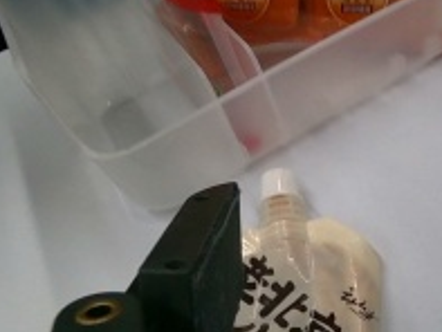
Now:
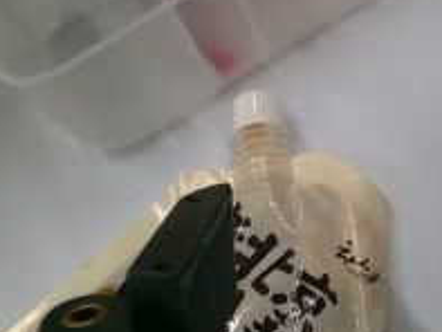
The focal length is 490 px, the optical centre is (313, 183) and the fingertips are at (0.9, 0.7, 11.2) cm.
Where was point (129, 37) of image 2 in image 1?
[184, 127]
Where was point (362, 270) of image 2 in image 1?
[361, 309]
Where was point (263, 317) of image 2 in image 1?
out of view
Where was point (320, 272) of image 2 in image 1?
[328, 311]
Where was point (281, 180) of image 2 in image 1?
[298, 239]
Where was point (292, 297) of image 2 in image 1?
[306, 330]
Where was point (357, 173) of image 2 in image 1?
[358, 236]
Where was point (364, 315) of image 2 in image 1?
out of view
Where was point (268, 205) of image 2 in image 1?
[287, 259]
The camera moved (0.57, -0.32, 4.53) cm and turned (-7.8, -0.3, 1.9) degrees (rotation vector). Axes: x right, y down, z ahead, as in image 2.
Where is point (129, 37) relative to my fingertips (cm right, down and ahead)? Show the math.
Same point in image 1: (184, 127)
Lens distortion: small
Without the rotation = (184, 127) rotated by (7.8, 0.3, -1.9) degrees = (181, 62)
Disparity in x = 181 - 129 = 52 px
Pixels from centre = 181 - 313 = -132 px
Depth = (focal length · move right - pixels from centre · move ahead) / disparity = (490 · 0.57 - (-132) · 4.53) / 52 = (279.3 - (-597.96)) / 52 = 877.26 / 52 = 16.9 cm
Right of the camera = (x - centre x) · depth / focal length = (129 - 313) · 16.9 / 490 = -6.3 cm
Down from the camera = (y - centre y) · depth / focal length = (37 - 183) · 16.9 / 490 = -5.0 cm
Offset = (right, down, depth) - fingertips = (-6.3, -5.0, 16.9) - (0.9, 0.7, 11.2) = (-7.2, -5.7, 5.7) cm
Would the fingertips close on that exact spot? no
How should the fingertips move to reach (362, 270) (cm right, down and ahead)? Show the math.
Same point in image 1: (361, 309)
Lens distortion: small
Without the rotation = (361, 309) rotated by (7.8, 0.3, -1.9) degrees = (365, 238)
Disparity in y = 238 - 270 = -32 px
Pixels from centre = 238 - 183 = 55 px
Depth = (focal length · move down - pixels from centre · move ahead) / disparity = (490 · (-0.32) - 55 · 4.53) / (-32) = (-156.8 - 249.15) / (-32) = -405.95 / (-32) = 12.7 cm
Right of the camera = (x - centre x) · depth / focal length = (362 - 313) · 12.7 / 490 = 1.3 cm
Down from the camera = (y - centre y) · depth / focal length = (270 - 183) · 12.7 / 490 = 2.3 cm
Offset = (right, down, depth) - fingertips = (1.3, 2.3, 12.7) - (0.9, 0.7, 11.2) = (0.4, 1.6, 1.5) cm
Would the fingertips close on that exact spot? no
